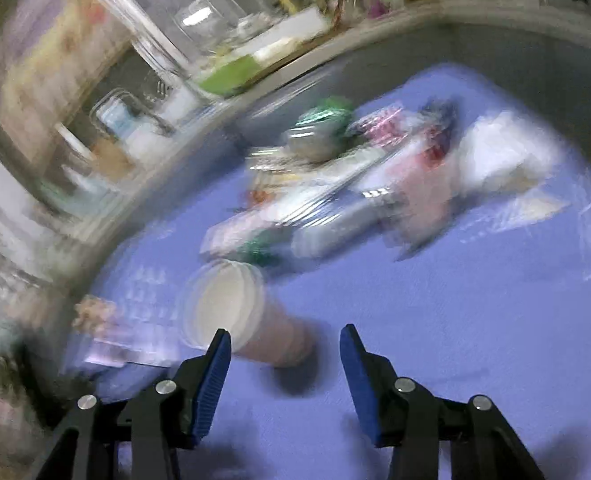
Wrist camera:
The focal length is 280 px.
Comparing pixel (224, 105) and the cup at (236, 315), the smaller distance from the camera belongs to the cup at (236, 315).
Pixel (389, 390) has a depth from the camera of 7.4 centimeters.
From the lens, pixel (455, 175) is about 19.8 centimeters away.
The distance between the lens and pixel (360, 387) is 8.5 centimeters.
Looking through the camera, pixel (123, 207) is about 79.2 centimeters away.
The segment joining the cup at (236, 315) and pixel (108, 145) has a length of 138.1 centimeters.
